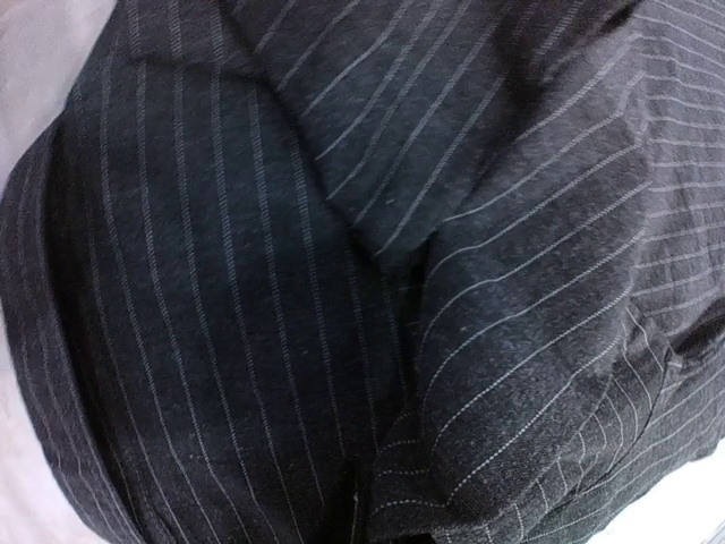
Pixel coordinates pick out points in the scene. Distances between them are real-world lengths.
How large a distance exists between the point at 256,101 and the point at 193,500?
0.132m

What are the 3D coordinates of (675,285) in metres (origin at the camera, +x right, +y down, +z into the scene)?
(0.145, 0.006, 0.146)

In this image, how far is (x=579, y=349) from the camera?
0.345ft

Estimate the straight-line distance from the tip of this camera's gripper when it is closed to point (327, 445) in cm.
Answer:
3.2

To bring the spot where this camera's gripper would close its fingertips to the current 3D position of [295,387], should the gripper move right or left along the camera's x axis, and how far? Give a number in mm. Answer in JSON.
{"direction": "left", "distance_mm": 22}

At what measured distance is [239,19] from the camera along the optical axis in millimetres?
95

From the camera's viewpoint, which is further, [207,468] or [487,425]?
[207,468]

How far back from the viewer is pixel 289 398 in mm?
119

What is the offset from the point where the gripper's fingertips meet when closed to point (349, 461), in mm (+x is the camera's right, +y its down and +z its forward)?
(-6, 12, 30)

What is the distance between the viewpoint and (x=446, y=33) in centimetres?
10.6

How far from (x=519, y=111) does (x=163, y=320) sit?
0.125m

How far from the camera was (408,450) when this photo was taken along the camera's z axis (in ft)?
0.344

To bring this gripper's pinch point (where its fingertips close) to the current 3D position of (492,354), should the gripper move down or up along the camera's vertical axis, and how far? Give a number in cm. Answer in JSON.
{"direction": "up", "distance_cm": 2.9}

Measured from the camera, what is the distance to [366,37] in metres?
0.102

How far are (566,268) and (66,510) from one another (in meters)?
0.217

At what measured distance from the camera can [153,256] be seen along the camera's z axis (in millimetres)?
106

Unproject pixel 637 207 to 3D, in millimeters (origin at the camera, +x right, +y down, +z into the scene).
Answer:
(90, -21, 110)

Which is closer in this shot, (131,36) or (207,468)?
(131,36)

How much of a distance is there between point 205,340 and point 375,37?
0.336 ft

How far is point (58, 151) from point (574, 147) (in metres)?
0.162

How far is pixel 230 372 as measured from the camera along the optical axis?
115mm

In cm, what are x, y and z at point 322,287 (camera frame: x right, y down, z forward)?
(-1.2, 0.4, 11.9)

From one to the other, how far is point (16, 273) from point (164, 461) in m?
0.080

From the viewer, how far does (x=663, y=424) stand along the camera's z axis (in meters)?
0.144
